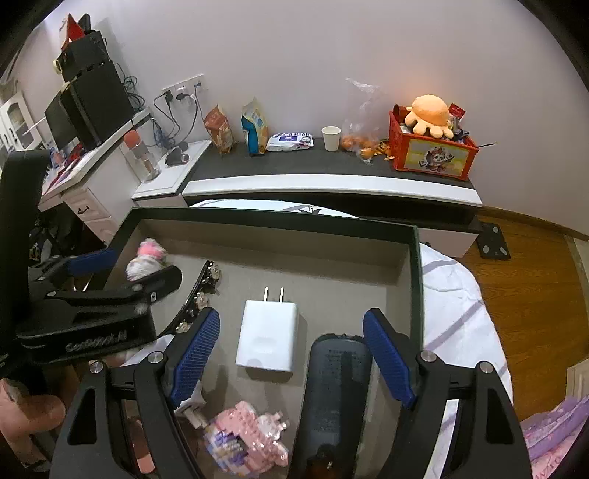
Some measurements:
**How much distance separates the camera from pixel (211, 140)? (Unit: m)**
Measured from the camera, pixel (211, 140) is 0.993 m away.

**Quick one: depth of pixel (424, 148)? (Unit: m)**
Along the camera's viewing axis, pixel (424, 148) is 0.632 m out.

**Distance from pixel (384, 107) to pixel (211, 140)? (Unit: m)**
Taking depth into account, pixel (211, 140) and pixel (384, 107) are 0.819 m apart.

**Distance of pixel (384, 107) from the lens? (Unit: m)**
Pixel (384, 107) has a depth from the camera of 0.726 m.

